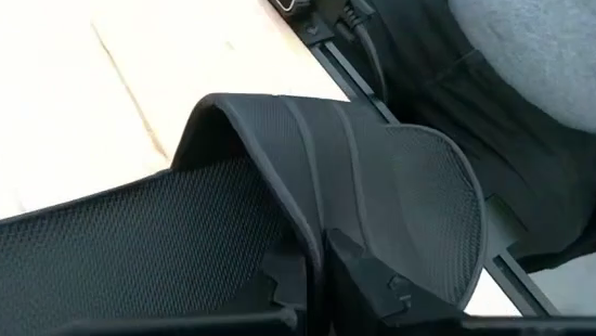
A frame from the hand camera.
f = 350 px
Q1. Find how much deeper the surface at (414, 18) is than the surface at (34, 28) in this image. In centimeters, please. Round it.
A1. ~38 cm

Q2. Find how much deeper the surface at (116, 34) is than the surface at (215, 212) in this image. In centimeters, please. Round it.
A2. ~6 cm

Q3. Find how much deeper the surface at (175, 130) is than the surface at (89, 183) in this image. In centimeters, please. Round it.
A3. ~2 cm

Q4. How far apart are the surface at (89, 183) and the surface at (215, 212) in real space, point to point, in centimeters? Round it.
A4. ~6 cm

